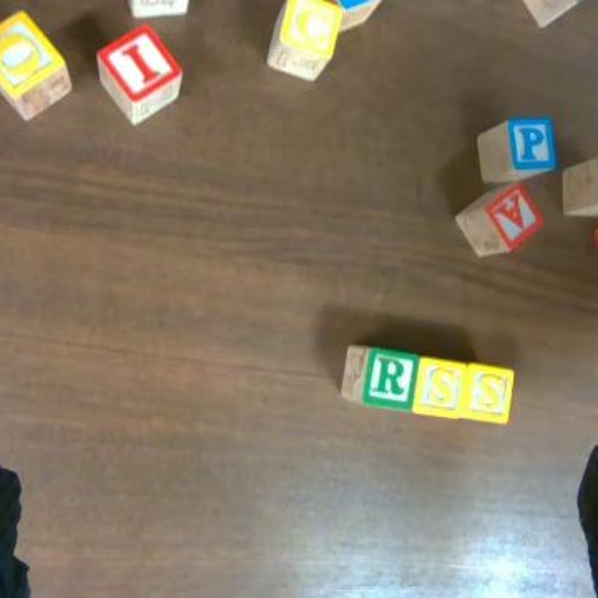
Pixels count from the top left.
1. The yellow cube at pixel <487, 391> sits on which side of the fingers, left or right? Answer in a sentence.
The answer is right.
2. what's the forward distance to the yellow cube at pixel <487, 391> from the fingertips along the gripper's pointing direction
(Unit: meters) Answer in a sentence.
The yellow cube at pixel <487, 391> is 0.178 m ahead.
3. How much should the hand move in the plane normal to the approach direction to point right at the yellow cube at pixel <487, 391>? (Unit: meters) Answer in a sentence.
To center the yellow cube at pixel <487, 391> on the tool axis, the gripper moves 0.115 m right and 0.106 m down.
